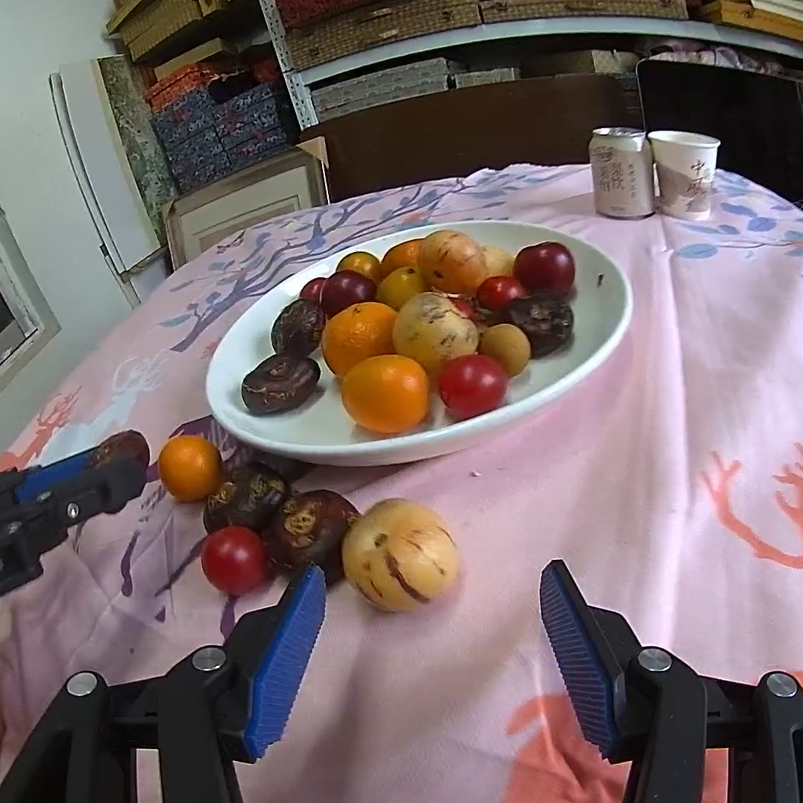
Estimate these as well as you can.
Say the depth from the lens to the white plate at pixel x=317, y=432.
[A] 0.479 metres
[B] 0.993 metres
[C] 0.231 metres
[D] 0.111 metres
[C] 0.231 metres
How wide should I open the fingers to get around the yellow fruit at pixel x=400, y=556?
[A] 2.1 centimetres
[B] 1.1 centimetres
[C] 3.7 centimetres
[C] 3.7 centimetres
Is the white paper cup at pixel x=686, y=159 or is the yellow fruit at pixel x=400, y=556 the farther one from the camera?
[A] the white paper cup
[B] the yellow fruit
[A] the white paper cup
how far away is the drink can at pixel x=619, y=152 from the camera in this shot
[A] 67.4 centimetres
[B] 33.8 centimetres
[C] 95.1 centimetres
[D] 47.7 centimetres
[B] 33.8 centimetres
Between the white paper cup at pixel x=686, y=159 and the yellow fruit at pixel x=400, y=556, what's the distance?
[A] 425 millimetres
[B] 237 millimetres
[A] 425 millimetres
